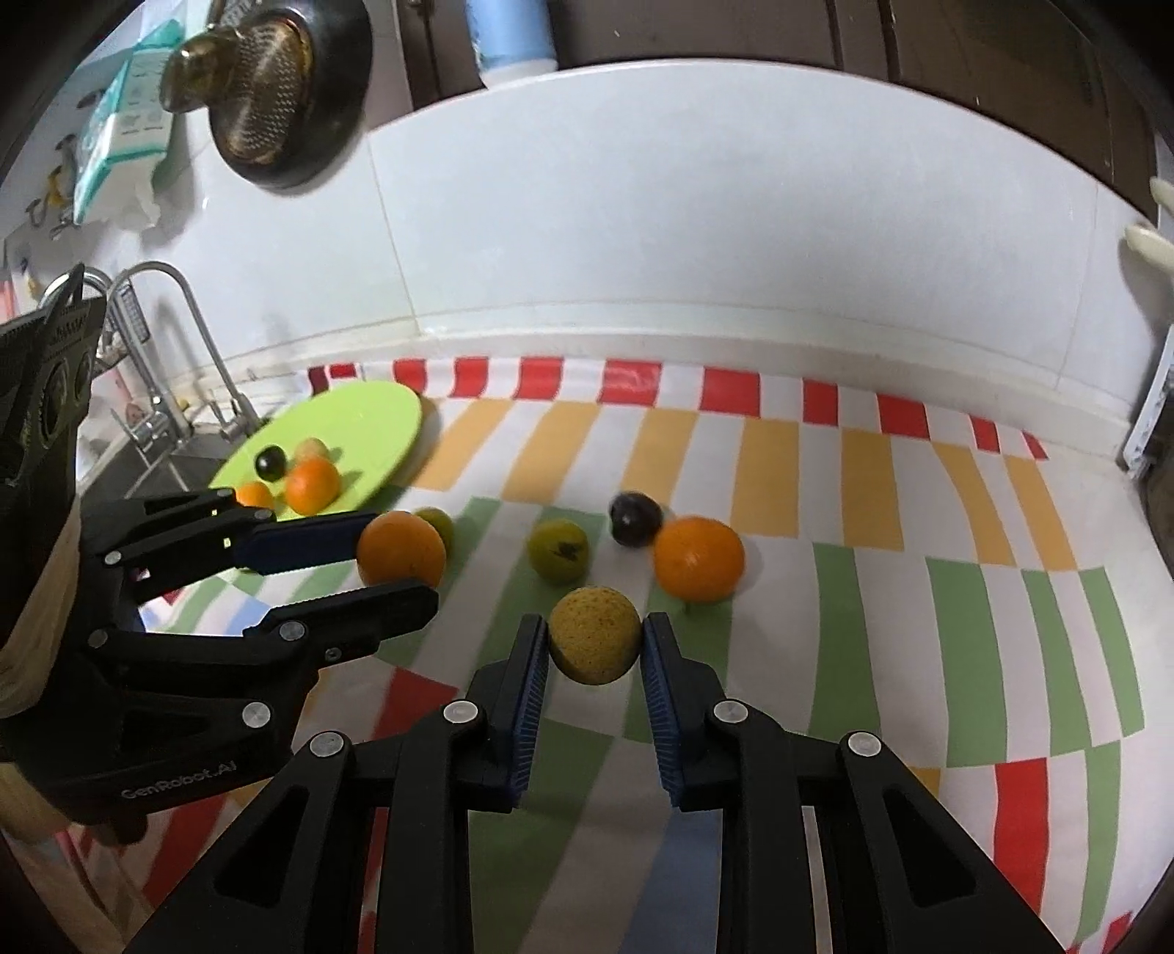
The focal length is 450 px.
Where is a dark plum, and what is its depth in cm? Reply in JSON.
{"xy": [635, 518], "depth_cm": 21.1}
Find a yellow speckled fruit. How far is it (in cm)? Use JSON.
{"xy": [593, 635], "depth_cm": 11.0}
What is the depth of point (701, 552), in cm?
17.7
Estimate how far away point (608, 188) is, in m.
0.252
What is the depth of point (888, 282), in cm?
23.7
